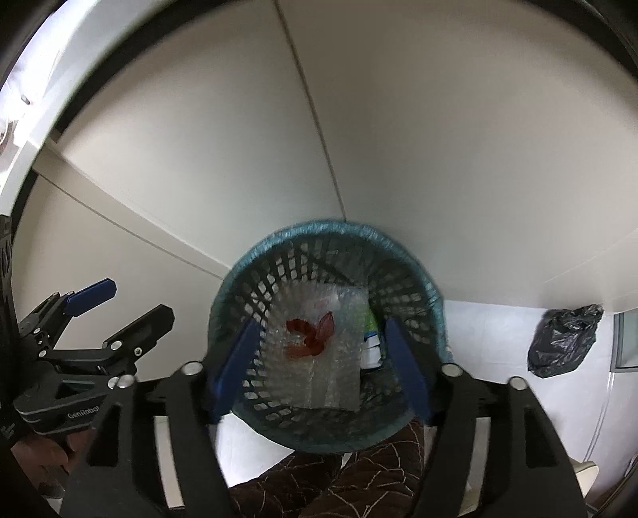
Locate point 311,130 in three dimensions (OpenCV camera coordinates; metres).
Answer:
(-0.010, -0.095, 0.161)

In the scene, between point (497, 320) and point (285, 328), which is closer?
point (285, 328)

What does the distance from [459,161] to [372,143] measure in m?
0.067

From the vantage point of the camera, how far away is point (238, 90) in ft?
0.420

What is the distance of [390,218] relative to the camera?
263mm

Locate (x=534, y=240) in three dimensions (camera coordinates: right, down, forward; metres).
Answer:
(0.246, -0.023, 0.212)

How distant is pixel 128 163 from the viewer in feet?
0.710

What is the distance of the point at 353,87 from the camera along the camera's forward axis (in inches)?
4.62

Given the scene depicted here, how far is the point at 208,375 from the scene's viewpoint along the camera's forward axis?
0.071 m

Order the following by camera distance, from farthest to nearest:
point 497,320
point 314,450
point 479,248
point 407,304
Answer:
point 497,320 → point 407,304 → point 479,248 → point 314,450

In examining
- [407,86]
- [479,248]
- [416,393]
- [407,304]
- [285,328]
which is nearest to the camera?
[416,393]

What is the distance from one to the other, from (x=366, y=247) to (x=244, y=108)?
0.715 feet

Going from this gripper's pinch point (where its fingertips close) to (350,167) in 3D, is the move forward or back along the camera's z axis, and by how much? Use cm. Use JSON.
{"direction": "forward", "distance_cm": 6.7}

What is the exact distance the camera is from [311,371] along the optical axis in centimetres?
34.7

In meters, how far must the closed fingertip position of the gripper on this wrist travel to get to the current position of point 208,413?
0.080

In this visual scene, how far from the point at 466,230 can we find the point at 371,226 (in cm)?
11.3

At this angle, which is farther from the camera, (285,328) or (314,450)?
(285,328)

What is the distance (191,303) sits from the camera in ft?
1.991

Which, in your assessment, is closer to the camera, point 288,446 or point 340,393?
point 288,446

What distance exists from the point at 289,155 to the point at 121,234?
419 mm

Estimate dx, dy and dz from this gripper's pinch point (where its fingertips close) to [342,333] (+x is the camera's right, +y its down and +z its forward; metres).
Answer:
(0.027, 0.082, 0.255)

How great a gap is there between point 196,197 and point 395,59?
0.963 ft

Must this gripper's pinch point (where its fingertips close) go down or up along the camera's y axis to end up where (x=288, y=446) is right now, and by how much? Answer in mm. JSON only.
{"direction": "down", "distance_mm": 171}

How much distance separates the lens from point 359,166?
191mm

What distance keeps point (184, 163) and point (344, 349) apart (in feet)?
1.116

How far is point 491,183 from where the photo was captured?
0.159 metres

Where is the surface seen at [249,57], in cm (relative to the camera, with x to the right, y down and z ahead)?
(-4.4, -11.8, 10.2)
